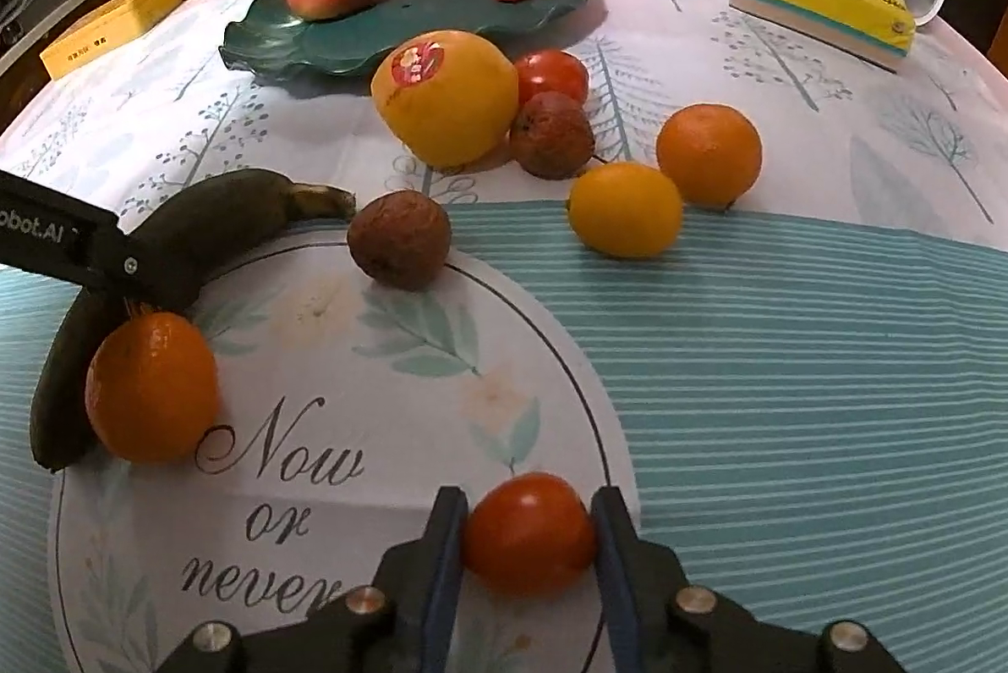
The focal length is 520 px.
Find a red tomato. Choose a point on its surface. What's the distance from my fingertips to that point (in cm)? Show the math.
Where the fingertips would meet: at (532, 509), depth ≈ 12.9 cm
Red tomato: at (528, 543), depth ≈ 10.4 cm
Ahead = object depth - fingertip depth = 10.4 - 12.9 = -2.5 cm
Right of the fingertips ≈ -0.1 cm
Down from the fingertips ≈ 0.1 cm
Straight-line distance = √(ahead² + right² + down²) = √((-2.5)² + (-0.1)² + 0.1²) = 2.5 cm
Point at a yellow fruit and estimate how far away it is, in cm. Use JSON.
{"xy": [443, 91], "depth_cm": 15.7}
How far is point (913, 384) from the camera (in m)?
0.144
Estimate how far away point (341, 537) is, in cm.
12.7
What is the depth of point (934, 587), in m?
0.111
